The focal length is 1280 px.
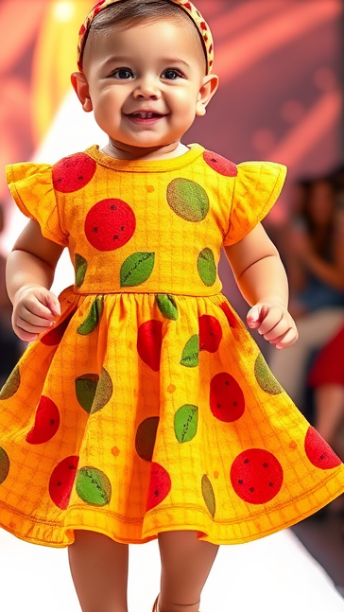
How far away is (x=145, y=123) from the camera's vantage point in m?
1.98

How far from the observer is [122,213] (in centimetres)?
202

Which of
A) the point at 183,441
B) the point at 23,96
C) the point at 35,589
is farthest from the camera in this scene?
the point at 23,96

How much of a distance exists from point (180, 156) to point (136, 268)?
20cm

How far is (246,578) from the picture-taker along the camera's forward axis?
2.90 metres

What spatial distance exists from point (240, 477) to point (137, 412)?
0.63 ft

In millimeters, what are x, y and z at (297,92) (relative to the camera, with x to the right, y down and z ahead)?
(811, -1384, 8329)

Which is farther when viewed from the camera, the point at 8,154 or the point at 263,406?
the point at 8,154

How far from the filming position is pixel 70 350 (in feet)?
6.56

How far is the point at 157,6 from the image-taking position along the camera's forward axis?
6.57 feet

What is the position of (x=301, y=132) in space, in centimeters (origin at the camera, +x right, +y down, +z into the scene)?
(84, -112, 829)

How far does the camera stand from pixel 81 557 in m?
1.96

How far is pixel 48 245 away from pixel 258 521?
566 millimetres

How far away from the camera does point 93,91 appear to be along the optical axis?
2.02 meters

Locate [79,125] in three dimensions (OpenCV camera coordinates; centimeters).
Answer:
(-57, -112, 792)

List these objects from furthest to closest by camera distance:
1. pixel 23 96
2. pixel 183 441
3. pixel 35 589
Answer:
1. pixel 23 96
2. pixel 35 589
3. pixel 183 441

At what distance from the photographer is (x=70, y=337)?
6.58ft

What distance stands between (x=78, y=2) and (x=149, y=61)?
251 inches

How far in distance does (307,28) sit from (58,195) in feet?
21.2

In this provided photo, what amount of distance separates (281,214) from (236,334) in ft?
20.2

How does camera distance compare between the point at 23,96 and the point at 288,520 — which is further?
the point at 23,96

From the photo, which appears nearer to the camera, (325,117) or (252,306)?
(252,306)

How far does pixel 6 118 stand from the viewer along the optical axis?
323 inches
